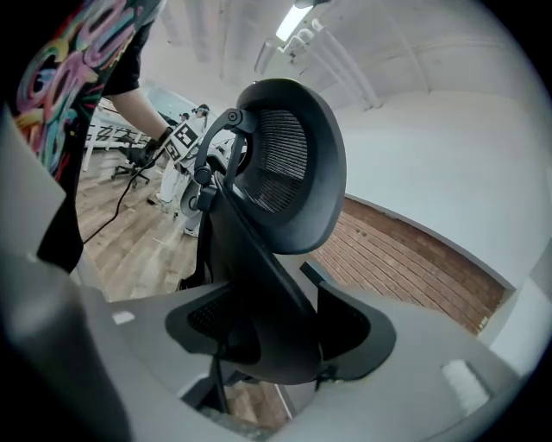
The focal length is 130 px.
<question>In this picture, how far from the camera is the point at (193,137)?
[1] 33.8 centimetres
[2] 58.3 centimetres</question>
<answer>[1] 33.8 centimetres</answer>
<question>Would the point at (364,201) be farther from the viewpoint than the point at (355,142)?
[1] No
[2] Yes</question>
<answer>[1] No</answer>
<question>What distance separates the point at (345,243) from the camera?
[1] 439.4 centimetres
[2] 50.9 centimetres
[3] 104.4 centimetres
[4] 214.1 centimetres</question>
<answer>[3] 104.4 centimetres</answer>
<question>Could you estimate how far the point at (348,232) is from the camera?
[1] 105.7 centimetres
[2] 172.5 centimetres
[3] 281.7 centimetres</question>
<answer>[1] 105.7 centimetres</answer>
